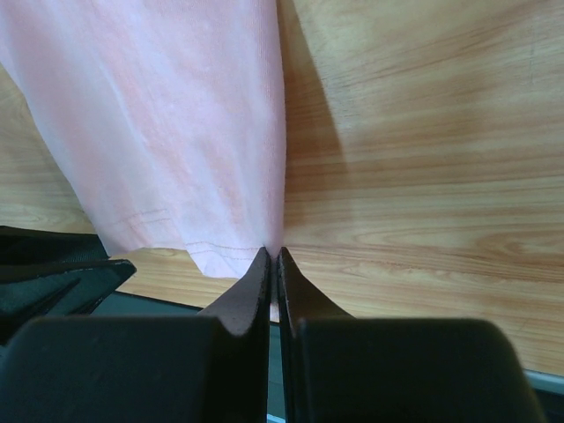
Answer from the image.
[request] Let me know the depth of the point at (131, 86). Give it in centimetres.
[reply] 17.4 centimetres
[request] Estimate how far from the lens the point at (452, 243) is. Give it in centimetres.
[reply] 15.0 centimetres
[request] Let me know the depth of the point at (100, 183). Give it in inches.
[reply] 9.1 inches
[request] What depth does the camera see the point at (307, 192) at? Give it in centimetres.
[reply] 17.0 centimetres
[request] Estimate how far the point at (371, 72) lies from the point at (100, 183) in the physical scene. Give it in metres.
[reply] 0.190 metres
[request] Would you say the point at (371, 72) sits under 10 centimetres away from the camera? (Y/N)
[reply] N
